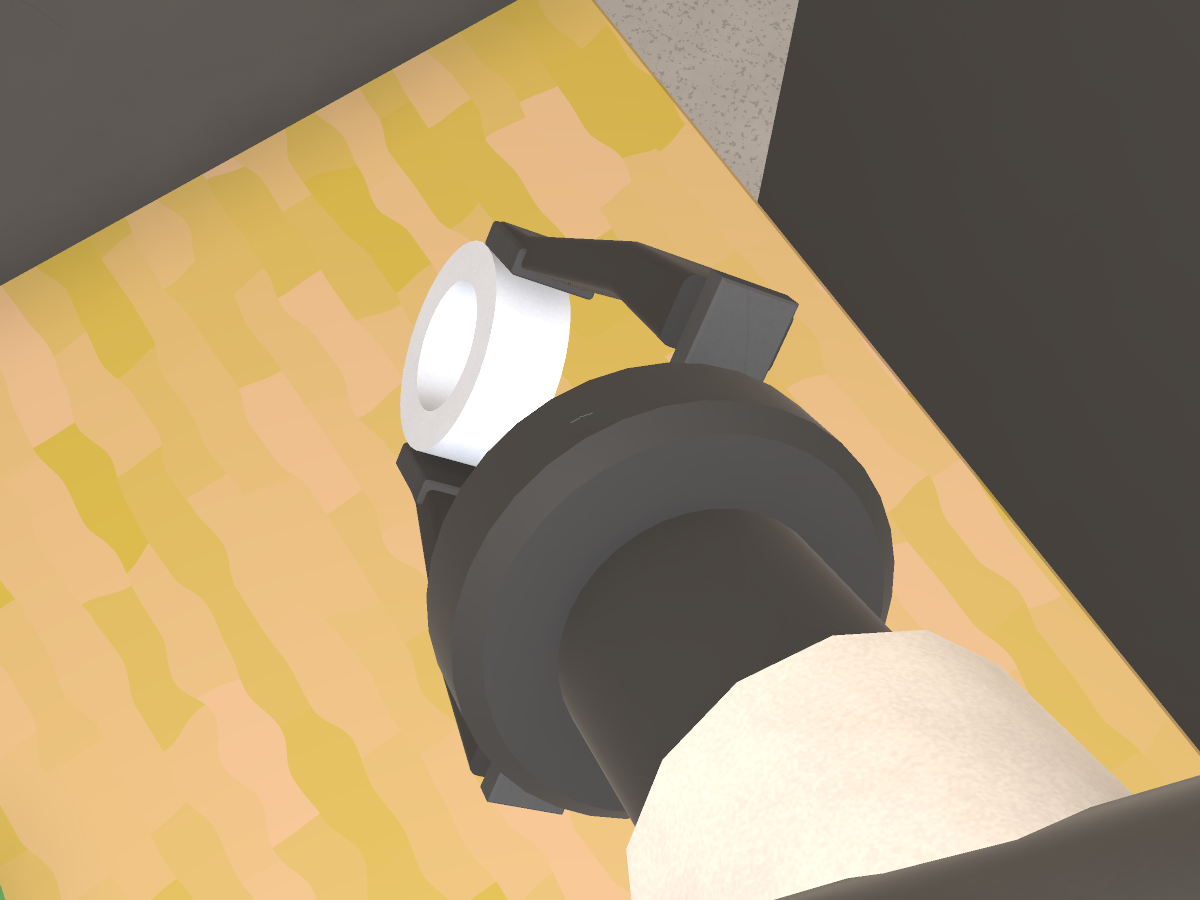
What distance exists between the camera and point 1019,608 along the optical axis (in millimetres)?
628

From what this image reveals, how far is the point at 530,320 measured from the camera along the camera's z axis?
375mm

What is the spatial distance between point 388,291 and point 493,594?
41.9 cm

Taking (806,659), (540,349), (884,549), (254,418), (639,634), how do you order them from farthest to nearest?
1. (254,418)
2. (540,349)
3. (884,549)
4. (639,634)
5. (806,659)

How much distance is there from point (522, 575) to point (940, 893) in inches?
4.42

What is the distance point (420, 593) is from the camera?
0.626m

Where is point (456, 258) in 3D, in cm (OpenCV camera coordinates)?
(-3.4, -4.6, 40.0)

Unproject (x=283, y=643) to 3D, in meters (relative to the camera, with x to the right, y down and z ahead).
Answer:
(-0.117, 0.072, 0.619)

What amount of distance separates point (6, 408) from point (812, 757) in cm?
52.0

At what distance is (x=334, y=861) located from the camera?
59.1 cm

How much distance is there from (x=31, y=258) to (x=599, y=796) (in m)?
0.461

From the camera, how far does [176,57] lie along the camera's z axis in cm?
61.9

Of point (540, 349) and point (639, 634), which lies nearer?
point (639, 634)

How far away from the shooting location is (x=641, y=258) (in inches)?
12.20

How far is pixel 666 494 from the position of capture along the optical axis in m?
0.269

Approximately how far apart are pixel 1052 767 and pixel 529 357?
0.199m

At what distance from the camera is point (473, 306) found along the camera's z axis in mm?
405

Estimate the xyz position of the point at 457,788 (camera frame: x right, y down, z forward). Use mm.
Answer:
(-51, 122, 600)

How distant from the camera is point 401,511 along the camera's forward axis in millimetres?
638

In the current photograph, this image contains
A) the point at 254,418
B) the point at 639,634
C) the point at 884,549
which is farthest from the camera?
the point at 254,418

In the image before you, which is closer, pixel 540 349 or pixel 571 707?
pixel 571 707

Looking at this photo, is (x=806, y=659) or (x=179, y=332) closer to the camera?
(x=806, y=659)

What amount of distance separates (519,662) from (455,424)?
0.111 m
